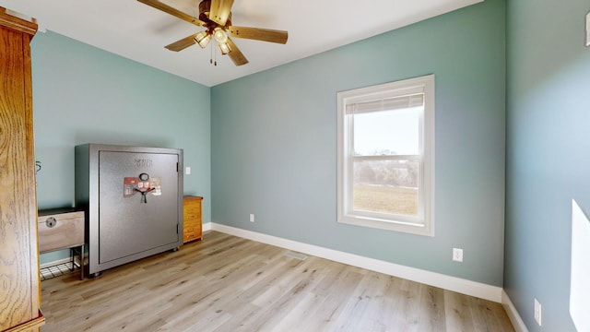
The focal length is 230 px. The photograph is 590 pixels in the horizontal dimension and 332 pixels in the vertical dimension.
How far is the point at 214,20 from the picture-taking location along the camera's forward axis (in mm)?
1869

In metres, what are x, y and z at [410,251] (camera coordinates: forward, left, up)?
(2.36, -1.18, -0.87)

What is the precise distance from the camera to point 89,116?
2785mm

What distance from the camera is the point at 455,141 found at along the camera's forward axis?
213 cm

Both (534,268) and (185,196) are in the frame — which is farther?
(185,196)

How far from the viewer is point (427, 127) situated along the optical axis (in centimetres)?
225

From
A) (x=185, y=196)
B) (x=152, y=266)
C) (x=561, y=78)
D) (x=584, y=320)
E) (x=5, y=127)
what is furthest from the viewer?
(x=185, y=196)

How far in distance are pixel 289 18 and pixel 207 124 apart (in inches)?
97.9

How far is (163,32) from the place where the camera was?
8.17ft

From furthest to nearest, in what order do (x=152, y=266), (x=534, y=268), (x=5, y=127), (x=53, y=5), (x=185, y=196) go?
(x=185, y=196) → (x=152, y=266) → (x=53, y=5) → (x=534, y=268) → (x=5, y=127)

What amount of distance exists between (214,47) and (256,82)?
0.85 metres

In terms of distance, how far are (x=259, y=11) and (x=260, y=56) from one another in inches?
35.3

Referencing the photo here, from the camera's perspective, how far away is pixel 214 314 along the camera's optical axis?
1845 millimetres

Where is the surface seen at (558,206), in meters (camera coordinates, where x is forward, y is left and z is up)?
(1.20, -1.37, -0.21)

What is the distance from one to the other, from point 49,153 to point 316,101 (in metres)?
3.04

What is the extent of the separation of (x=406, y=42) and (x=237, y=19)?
1715mm

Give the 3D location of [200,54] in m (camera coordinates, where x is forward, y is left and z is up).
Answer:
(2.96, 1.21, 1.42)

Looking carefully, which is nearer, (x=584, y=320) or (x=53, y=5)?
(x=584, y=320)

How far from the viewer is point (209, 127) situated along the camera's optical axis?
4141 mm

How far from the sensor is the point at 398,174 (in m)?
2.50

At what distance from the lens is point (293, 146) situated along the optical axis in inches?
125

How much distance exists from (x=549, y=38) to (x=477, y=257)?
5.64 ft

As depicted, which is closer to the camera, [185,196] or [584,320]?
[584,320]
